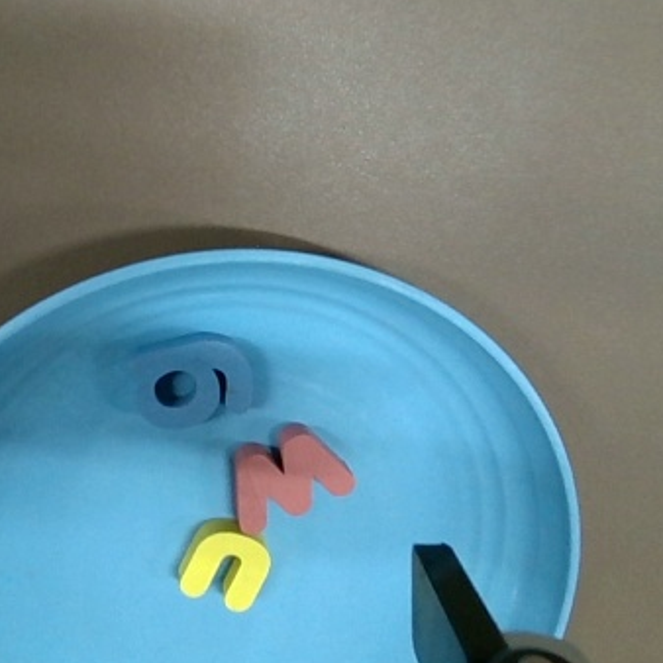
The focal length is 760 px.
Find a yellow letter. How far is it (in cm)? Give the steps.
Position in the image: (220, 540)
Opposite edges: (188, 547), (262, 583)
Apparent size = √((262 - 188)² + (583 - 547)²) = 82 px
True size ≈ 2.5 cm
Depth = focal length × true size / apparent size = 760 × 2.5 / 82 = 23.2 cm
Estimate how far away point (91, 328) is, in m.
0.196
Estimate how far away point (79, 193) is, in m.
0.199
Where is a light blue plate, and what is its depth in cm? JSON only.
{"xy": [28, 463], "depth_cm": 21.0}
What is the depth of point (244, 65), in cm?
19.6
